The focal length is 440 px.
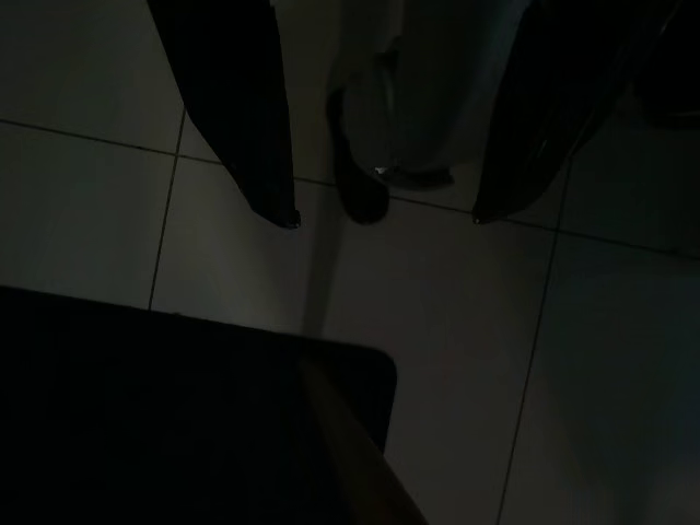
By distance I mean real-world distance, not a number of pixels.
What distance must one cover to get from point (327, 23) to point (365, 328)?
474mm

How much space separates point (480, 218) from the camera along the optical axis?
111mm

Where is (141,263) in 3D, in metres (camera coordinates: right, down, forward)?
(-0.328, -0.015, 0.668)

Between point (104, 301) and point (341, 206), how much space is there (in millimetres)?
399

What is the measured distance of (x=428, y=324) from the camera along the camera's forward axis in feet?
2.263

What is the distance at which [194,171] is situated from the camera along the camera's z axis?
66.2 cm

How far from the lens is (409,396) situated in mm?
695

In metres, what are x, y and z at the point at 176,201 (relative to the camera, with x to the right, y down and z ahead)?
(-0.271, -0.109, 0.664)

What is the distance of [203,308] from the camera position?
67.4 cm

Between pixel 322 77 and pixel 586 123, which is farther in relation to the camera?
pixel 322 77

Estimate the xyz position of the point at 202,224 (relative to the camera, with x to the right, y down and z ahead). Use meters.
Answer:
(-0.231, -0.074, 0.667)

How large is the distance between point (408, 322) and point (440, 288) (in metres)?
0.074

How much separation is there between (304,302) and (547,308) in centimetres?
39.2

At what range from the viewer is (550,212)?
69.1 centimetres

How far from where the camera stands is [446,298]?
68.9cm

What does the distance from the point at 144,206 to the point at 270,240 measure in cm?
20.1

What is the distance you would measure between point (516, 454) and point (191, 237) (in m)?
0.632

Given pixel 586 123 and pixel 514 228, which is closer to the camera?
pixel 586 123

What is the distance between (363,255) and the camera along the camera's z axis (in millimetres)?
677

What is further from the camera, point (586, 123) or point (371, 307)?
point (371, 307)

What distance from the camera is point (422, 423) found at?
0.699m
